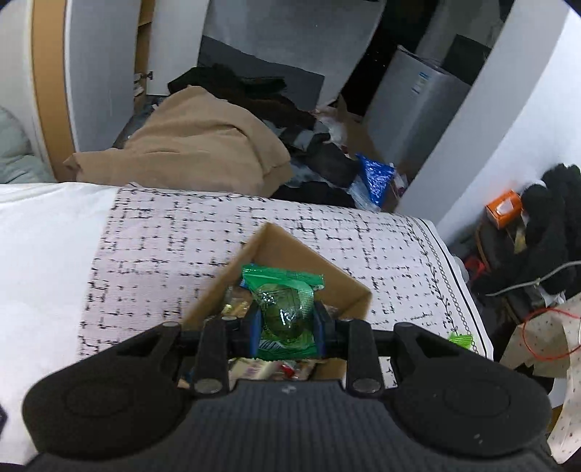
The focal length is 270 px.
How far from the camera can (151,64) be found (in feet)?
3.955

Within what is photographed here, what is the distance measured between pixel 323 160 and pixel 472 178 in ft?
2.527

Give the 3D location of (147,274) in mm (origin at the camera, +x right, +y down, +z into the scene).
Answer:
(-183, 43, 317)

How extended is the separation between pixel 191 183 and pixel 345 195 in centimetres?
79.8

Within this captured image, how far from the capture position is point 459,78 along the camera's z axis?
1083mm

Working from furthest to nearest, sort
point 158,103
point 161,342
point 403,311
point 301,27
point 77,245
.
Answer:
point 158,103 > point 301,27 > point 403,311 > point 77,245 > point 161,342

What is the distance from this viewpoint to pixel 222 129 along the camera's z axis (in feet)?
2.238

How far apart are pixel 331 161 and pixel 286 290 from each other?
1.265 meters

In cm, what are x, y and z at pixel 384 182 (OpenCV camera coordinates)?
(41.9, -25.6, 110.1)

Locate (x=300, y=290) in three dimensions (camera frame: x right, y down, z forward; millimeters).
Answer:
(7, 25, 139)

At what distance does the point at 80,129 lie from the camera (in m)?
0.649

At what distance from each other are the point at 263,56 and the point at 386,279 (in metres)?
1.598

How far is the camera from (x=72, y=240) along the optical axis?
30.6cm

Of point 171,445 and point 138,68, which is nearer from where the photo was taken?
point 171,445

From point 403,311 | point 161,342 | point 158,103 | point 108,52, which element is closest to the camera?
point 161,342

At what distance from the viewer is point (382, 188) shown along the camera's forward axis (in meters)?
1.099

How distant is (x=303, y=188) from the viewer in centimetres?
116.6

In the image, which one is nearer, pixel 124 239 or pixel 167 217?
pixel 124 239

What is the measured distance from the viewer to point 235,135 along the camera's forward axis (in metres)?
0.682

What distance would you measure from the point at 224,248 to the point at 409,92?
1.218 meters

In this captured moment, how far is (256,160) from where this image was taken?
703mm

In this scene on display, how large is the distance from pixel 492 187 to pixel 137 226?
1.001 metres
